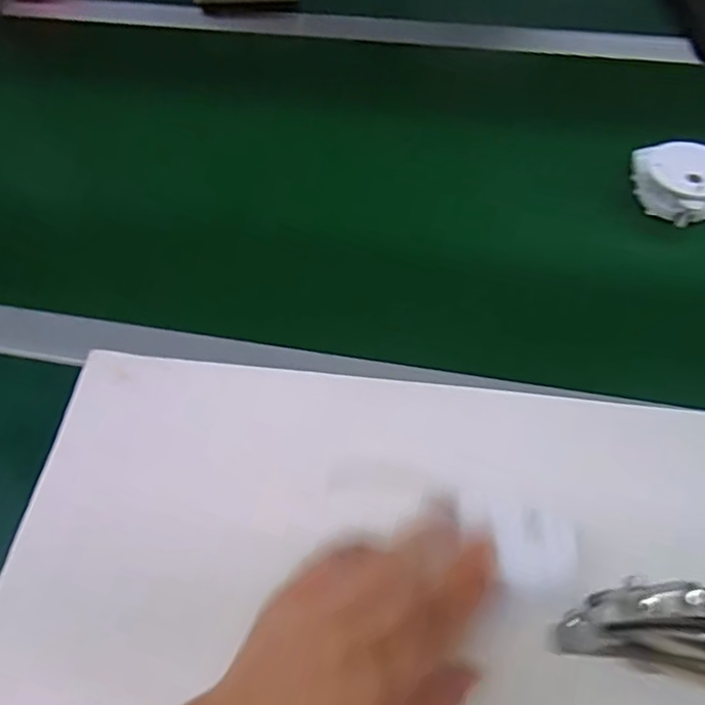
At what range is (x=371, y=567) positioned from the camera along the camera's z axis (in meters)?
0.307

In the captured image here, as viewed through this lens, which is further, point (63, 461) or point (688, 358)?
point (688, 358)

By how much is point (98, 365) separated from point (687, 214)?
0.463 meters

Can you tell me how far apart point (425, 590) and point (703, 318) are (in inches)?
21.51

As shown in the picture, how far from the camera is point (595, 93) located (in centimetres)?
73.7

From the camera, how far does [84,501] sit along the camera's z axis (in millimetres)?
418

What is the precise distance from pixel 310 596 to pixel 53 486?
0.203 meters

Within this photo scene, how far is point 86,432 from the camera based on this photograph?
1.376ft

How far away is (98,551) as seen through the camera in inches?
16.73

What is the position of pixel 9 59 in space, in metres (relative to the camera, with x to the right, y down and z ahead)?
(-0.411, -0.350, 0.746)

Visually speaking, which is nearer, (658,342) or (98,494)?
(98,494)

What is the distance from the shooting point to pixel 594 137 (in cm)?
74.8

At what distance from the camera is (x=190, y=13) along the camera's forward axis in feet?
2.387

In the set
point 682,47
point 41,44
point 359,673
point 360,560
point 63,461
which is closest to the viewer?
point 359,673

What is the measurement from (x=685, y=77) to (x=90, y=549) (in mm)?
739

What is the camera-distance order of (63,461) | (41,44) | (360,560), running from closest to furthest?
1. (360,560)
2. (63,461)
3. (41,44)

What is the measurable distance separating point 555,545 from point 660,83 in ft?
1.923

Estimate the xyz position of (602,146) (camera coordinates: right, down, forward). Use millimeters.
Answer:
(283, -235, 749)

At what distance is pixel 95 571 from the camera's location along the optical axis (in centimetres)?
42.5

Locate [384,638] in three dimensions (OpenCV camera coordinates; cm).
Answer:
(1.4, 13.1, 29.3)

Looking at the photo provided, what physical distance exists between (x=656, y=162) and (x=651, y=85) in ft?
0.808

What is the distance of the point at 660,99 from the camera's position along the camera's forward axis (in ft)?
2.368

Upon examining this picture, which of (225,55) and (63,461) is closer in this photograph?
(63,461)
